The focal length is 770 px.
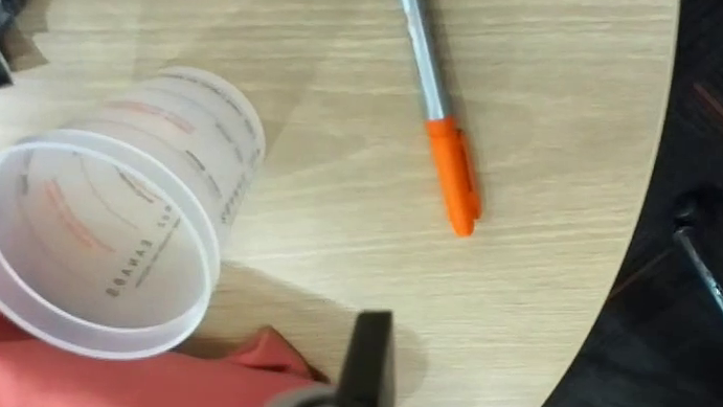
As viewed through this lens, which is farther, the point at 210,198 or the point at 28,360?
the point at 28,360

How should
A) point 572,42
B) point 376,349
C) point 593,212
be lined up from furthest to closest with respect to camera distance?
point 593,212 > point 572,42 > point 376,349

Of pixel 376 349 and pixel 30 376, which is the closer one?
pixel 376 349

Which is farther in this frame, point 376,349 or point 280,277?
point 280,277

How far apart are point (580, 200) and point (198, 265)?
0.18 meters

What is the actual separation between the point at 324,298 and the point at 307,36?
14.7 centimetres

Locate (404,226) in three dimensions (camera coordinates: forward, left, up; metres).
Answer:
(0.392, -0.022, -0.012)

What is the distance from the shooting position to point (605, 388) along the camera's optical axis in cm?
131.0

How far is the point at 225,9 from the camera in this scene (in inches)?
13.74

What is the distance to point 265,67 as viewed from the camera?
35.9 centimetres

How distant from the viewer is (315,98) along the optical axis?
36.4 cm

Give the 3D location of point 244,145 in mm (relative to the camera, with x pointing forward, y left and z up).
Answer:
(345, 50, 25)

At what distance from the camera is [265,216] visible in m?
0.40

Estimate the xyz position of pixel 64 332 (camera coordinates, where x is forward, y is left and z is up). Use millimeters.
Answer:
(321, 117, -52)

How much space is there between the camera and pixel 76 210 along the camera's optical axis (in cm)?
34.5

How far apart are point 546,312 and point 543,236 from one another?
1.87 inches

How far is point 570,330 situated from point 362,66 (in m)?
0.18

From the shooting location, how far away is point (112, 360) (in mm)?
411

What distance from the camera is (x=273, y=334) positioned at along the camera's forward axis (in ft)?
1.44

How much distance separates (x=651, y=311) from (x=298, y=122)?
100.8 centimetres

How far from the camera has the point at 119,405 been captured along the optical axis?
1.320 ft

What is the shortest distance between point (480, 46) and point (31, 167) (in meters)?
0.19

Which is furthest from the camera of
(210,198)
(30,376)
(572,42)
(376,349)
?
(30,376)
